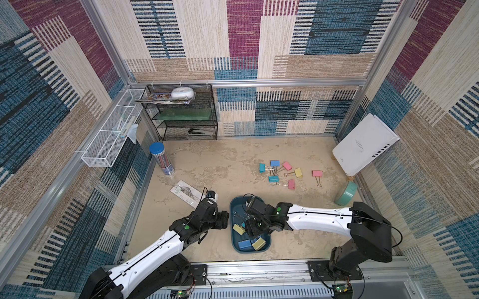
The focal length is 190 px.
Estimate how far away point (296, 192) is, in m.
0.979
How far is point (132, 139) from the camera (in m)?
0.785
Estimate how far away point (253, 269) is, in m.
0.775
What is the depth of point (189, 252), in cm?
80.5
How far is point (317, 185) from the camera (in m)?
1.004
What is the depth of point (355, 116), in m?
1.099
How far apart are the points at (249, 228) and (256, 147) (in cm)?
56.0
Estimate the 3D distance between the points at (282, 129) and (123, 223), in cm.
102.0
